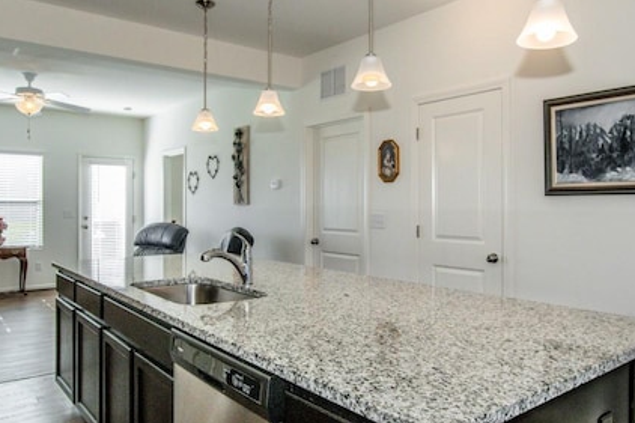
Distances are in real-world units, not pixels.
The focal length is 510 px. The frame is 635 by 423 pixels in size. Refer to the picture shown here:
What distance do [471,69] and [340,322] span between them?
2567 millimetres

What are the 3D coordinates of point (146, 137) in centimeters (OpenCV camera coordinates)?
(-280, -120, 828)

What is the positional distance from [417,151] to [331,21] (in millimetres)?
1229

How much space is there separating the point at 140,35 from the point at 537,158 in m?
3.12

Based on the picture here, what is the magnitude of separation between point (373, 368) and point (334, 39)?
3832 millimetres

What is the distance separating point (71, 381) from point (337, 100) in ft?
10.1

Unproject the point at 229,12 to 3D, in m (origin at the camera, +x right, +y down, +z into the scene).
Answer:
(-0.66, -1.49, 3.84)

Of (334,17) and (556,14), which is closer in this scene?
(556,14)

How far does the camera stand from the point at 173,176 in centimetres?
781

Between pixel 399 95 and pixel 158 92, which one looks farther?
pixel 158 92

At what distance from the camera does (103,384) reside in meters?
2.39

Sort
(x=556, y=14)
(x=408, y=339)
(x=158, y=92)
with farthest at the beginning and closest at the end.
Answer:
(x=158, y=92) → (x=556, y=14) → (x=408, y=339)

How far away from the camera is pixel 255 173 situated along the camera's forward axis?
224 inches

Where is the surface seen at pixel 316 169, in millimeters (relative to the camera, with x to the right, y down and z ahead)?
(-10, -406, 4946)

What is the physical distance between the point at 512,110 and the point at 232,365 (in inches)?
106

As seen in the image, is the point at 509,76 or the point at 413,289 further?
the point at 509,76

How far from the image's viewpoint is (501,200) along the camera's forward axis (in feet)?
11.1

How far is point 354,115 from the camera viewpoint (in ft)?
14.5

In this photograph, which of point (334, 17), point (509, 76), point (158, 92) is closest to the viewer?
point (509, 76)

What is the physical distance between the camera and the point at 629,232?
9.14 ft

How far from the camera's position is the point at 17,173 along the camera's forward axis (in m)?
7.29

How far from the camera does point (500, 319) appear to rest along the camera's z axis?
1.61 m

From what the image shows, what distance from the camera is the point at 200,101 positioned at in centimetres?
679
